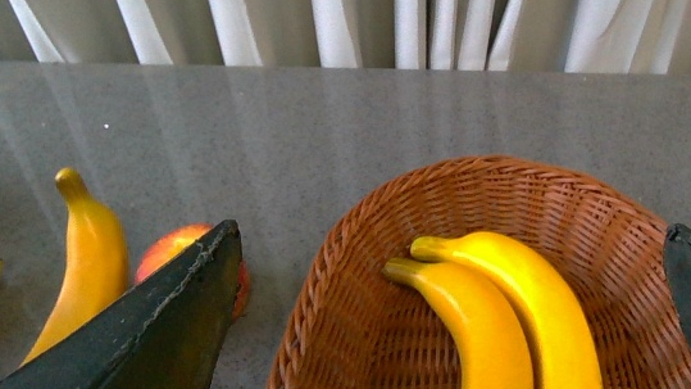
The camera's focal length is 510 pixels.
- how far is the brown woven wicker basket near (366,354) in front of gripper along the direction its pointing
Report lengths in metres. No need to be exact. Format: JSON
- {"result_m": 0.12}
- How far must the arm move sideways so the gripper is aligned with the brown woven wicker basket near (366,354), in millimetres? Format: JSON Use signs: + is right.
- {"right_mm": -35}
